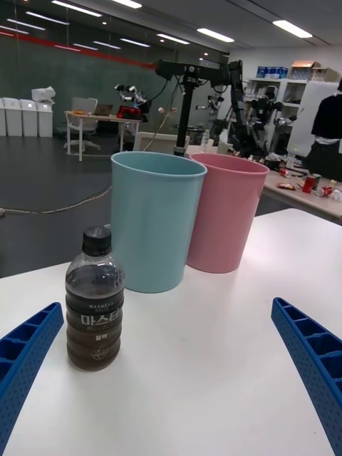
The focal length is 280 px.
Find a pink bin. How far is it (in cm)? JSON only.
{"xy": [229, 198], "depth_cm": 51.8}
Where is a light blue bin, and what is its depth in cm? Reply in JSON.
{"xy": [153, 209], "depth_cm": 43.1}
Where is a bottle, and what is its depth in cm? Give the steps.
Position in the image: (94, 287)
Opposite edges: (65, 298), (123, 298)
Apparent span = 123 − 65 = 58 px
Physical span ≈ 6.4 cm
Depth = focal length × physical span / apparent span = 280 × 6.4 / 58 = 30.9 cm
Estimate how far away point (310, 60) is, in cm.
587.2
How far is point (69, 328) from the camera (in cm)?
32.8
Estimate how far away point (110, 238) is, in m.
0.303
